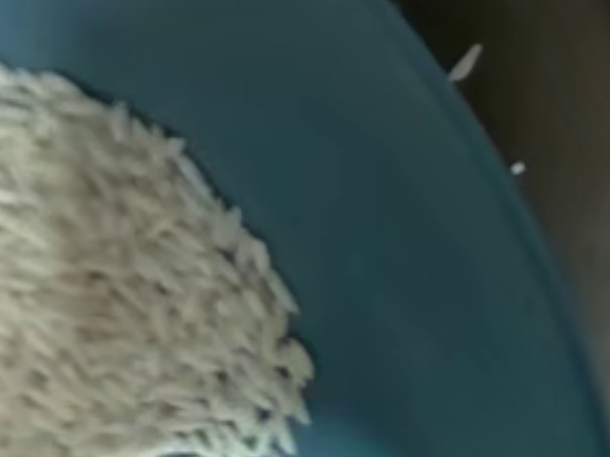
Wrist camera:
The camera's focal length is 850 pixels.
The surface at column 289, row 214 is at a depth of 10.8 centimeters.
The distance separating the surface at column 247, row 237 and the surface at column 598, row 167 is roughly 5.0 centimeters.
In this image, the depth of the surface at column 247, row 237 is roughly 11.3 centimeters.
The surface at column 411, row 338 lies at roughly 10.1 centimeters from the camera.
